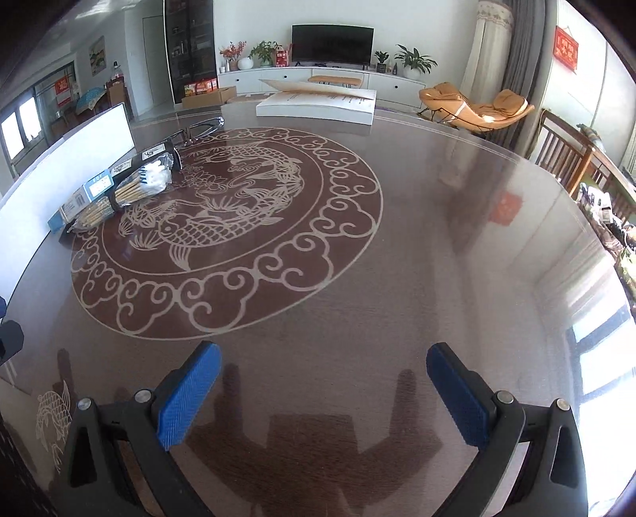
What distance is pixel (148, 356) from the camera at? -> 0.12 meters
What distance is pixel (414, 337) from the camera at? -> 0.13 meters
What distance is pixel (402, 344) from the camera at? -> 0.13 meters
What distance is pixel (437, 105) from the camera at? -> 1.37 meters
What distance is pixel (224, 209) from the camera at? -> 0.20 meters
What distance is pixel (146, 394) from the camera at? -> 0.06 meters
